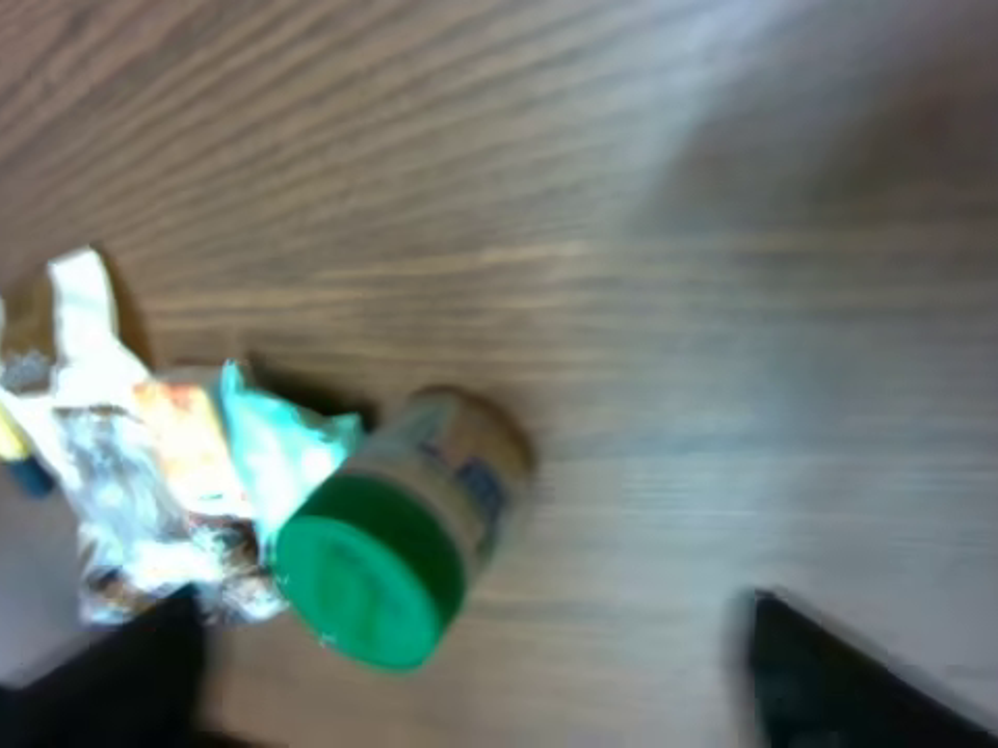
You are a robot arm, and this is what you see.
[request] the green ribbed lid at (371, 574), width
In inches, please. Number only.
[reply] 2.3
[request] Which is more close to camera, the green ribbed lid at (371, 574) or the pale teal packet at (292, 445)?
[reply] green ribbed lid
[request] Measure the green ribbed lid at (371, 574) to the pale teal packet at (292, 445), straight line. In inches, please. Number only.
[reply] 3.6
